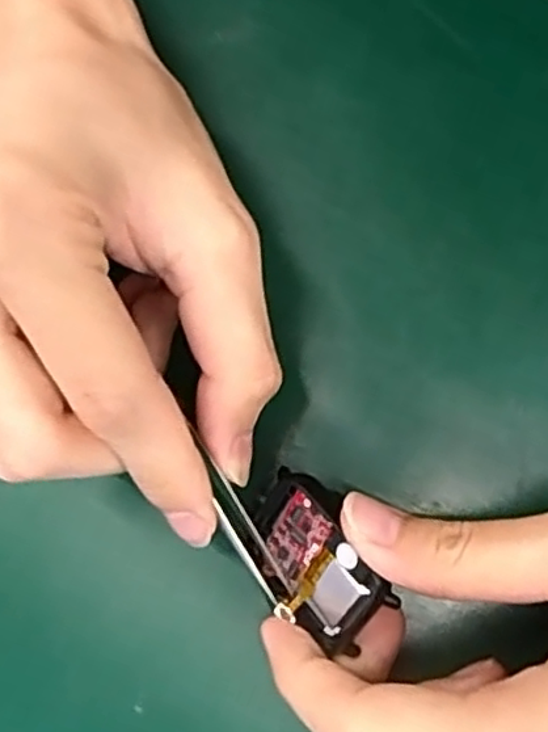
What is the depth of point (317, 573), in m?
0.211
